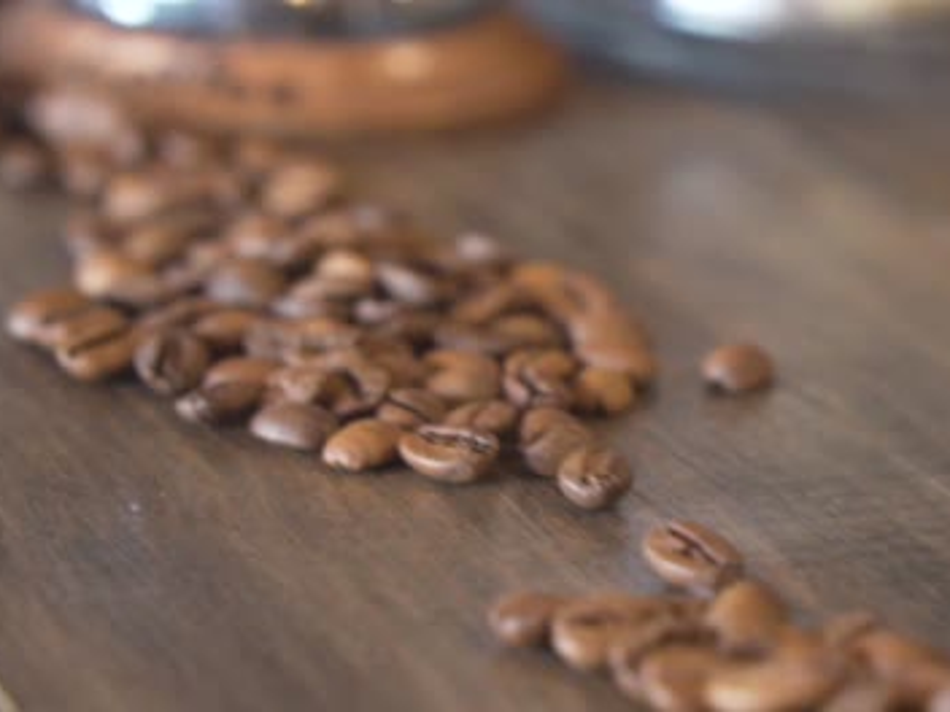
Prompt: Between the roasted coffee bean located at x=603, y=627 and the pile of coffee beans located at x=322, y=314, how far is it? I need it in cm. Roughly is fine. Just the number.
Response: 8

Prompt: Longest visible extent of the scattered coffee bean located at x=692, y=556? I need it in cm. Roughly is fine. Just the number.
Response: 1

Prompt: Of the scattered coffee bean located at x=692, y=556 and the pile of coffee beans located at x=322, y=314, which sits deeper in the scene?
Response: pile of coffee beans

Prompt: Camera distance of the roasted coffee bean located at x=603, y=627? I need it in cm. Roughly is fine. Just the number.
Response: 31

